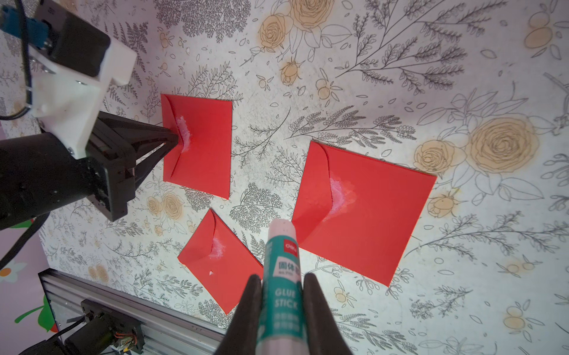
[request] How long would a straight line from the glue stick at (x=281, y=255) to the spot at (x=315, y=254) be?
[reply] approx. 151 mm
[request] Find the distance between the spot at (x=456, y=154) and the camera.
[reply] approx. 155 mm
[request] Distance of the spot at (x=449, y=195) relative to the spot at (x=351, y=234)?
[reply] approx. 87 mm
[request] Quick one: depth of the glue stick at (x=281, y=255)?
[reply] approx. 83 mm
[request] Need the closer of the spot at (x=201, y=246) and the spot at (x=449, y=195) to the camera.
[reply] the spot at (x=449, y=195)
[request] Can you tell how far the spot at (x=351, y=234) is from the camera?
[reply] approx. 200 mm
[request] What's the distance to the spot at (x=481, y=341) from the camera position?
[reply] approx. 175 mm
